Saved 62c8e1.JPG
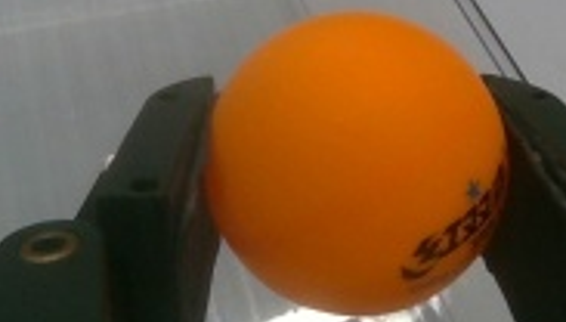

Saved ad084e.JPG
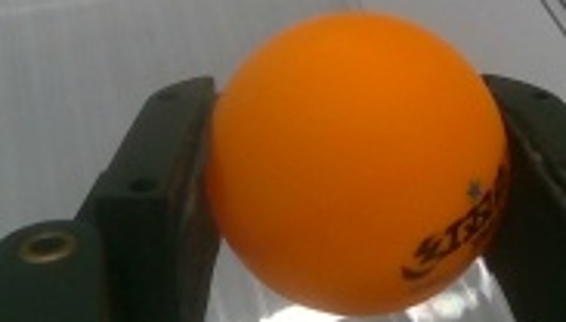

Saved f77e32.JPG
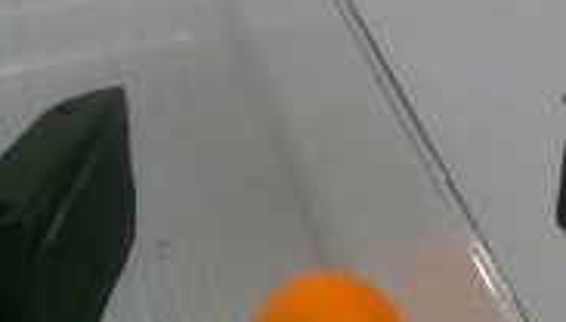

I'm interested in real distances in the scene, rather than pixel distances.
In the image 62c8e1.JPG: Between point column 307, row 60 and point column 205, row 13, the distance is 16.6 cm.
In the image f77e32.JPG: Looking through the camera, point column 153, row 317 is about 19.6 cm away.
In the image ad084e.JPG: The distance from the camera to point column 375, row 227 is 6.7 cm.
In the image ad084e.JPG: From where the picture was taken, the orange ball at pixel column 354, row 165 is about 6.7 cm away.
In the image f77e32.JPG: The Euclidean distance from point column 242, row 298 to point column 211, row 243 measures 2.0 cm.
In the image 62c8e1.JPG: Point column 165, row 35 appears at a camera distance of 22.4 cm.
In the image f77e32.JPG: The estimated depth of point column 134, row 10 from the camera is 25.4 cm.
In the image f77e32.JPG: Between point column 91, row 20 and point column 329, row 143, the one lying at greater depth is point column 91, row 20.
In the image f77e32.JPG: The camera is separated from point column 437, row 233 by 14.5 cm.
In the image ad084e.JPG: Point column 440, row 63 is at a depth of 7.2 cm.
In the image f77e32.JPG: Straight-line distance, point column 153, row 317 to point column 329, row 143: 7.3 cm.
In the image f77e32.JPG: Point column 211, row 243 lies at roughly 21.0 cm from the camera.
